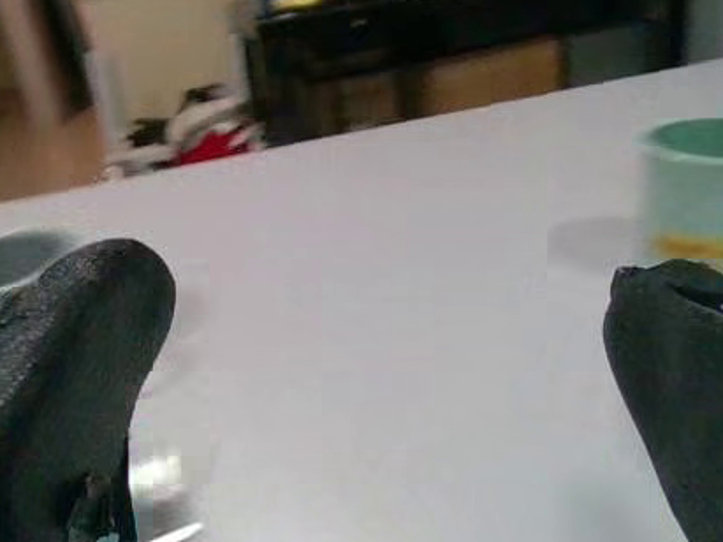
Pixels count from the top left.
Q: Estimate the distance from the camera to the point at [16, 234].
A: Roughly 37.4 cm
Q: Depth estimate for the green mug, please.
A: Roughly 35.3 cm
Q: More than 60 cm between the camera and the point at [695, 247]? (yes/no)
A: No
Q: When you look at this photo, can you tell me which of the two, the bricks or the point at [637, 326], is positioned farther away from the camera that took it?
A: Can't see any bricks
